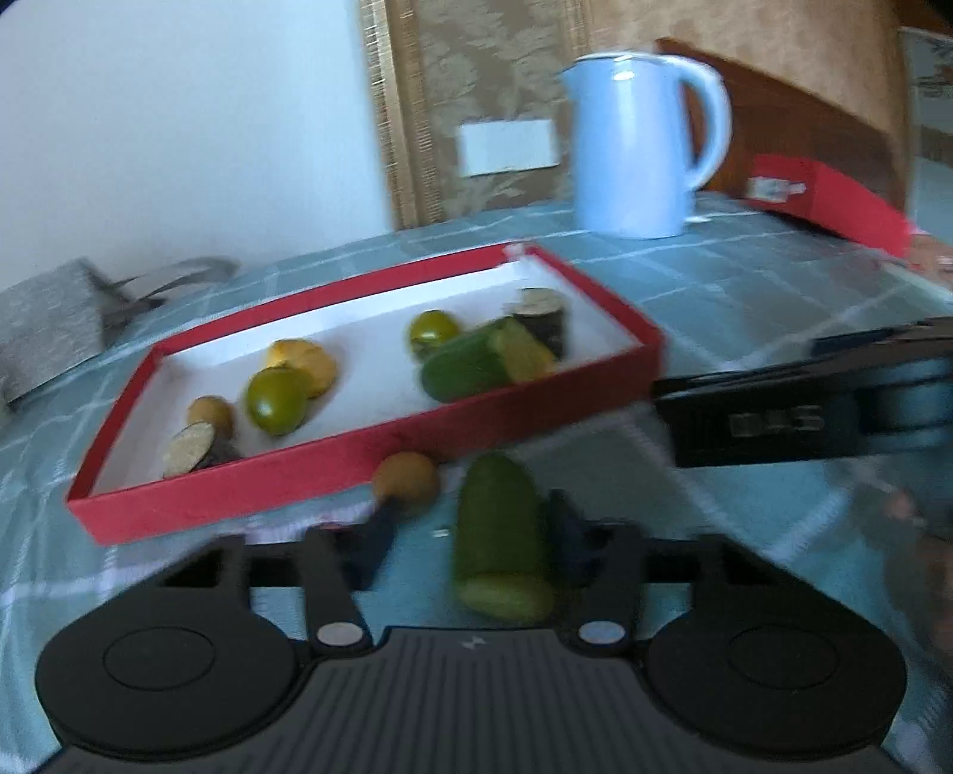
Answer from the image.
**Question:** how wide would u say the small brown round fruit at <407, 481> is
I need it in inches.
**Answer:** That'd be about 1.0 in.

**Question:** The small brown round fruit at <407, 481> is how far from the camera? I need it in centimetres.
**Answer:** Maybe 16.4 cm.

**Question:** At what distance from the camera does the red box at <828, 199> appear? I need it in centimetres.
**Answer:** Looks like 46.1 cm.

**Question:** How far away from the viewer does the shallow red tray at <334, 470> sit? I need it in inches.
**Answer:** Estimated at 6.9 in.

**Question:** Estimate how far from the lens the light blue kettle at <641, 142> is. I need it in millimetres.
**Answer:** It's roughly 435 mm from the lens.

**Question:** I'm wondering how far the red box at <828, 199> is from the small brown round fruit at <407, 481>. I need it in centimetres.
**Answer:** Estimated: 71.4 cm.

